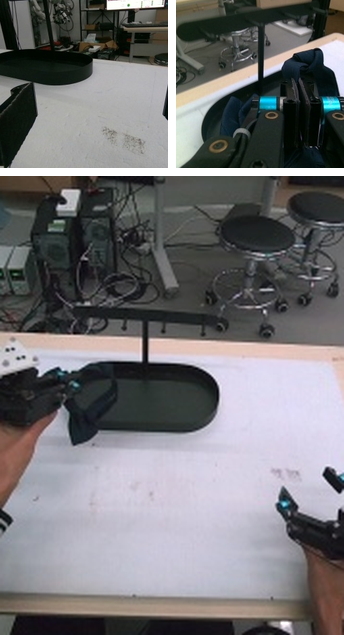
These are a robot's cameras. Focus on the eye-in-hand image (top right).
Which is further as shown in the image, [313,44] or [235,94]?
[313,44]

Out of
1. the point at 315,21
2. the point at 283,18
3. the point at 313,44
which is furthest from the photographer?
the point at 315,21

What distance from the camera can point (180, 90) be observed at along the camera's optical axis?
1448 mm

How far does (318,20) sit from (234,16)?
4.279 ft

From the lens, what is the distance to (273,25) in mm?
2600

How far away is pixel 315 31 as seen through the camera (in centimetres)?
138.1

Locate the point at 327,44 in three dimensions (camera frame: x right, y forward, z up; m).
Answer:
(0.250, 0.546, 0.147)

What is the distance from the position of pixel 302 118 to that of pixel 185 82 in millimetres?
1624

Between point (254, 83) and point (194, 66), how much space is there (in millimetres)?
1451

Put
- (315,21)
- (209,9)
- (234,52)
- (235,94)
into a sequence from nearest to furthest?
1. (235,94)
2. (315,21)
3. (234,52)
4. (209,9)

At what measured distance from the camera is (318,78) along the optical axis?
0.452 ft

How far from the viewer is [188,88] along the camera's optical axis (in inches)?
58.06

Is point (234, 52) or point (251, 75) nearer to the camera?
point (251, 75)

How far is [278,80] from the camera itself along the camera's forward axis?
396mm

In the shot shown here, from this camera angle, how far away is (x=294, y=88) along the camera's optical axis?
9.4cm

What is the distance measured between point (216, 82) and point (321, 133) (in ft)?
1.291

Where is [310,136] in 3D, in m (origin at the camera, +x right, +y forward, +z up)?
(0.027, 0.078, -0.028)

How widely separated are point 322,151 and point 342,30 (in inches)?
87.62

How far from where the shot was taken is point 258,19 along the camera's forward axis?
23.5cm

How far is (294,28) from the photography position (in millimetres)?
2373

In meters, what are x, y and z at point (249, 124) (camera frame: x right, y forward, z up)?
(-0.005, 0.074, -0.019)

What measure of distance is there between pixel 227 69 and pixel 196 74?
30.2cm

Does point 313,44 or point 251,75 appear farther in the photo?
point 313,44
